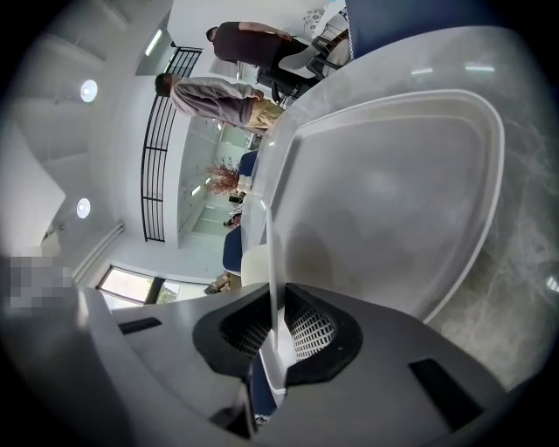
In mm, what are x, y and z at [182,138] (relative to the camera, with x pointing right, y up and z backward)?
(-2590, 2130, -2624)

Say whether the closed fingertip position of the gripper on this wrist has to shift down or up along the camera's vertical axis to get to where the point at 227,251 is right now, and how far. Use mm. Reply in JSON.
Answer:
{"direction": "down", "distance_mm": 135}

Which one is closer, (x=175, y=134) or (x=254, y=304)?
(x=254, y=304)

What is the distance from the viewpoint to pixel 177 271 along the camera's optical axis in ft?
10.18

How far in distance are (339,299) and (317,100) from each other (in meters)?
0.33

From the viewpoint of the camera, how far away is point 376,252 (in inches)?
3.34

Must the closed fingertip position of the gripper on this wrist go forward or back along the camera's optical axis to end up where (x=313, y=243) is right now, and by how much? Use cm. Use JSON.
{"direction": "forward", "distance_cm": 4.8}

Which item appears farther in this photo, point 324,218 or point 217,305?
point 324,218

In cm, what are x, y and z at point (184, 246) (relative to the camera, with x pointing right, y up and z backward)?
(-326.7, -89.3, -382.5)

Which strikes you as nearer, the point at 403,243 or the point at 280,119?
the point at 403,243

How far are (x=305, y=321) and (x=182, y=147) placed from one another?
166.42 inches

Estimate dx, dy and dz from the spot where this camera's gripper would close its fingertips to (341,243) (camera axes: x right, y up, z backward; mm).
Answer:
(63, 31, -12)

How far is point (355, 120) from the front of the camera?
0.11 metres

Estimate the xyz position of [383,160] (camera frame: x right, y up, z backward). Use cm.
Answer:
(8.4, 5.0, -8.8)

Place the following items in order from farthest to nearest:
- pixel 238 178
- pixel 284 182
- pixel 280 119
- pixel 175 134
pixel 175 134
pixel 238 178
pixel 280 119
pixel 284 182

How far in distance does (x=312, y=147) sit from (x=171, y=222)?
479.8 cm

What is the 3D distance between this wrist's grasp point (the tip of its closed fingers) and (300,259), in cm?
7.1

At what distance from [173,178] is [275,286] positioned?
435.1 cm

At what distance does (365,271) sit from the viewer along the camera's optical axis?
9.0 cm

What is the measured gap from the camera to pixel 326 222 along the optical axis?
14.1cm

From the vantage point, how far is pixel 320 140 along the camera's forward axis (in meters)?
0.17

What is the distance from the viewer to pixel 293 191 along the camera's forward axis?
223mm

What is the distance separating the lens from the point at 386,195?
0.277 feet

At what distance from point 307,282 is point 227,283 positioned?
3.51m

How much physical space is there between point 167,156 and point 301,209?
4.30 m

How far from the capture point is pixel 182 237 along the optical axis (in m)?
4.04

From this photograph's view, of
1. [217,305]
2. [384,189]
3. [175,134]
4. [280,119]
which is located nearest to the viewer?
[217,305]
